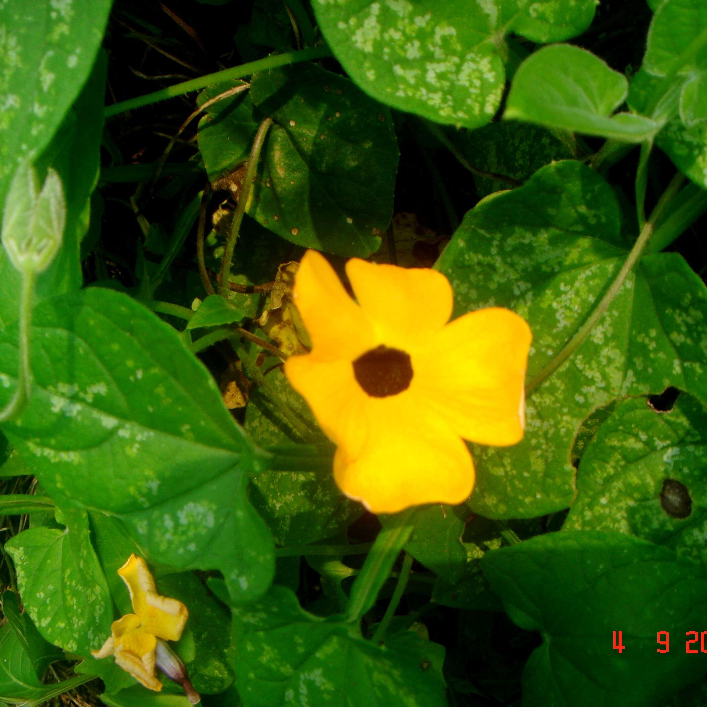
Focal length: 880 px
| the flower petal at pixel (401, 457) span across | 2 cm |
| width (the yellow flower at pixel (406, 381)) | 4 cm |
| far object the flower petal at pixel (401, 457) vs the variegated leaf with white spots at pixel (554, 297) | the variegated leaf with white spots |
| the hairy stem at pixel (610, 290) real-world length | 5 cm |
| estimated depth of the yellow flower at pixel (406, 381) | 15 cm |
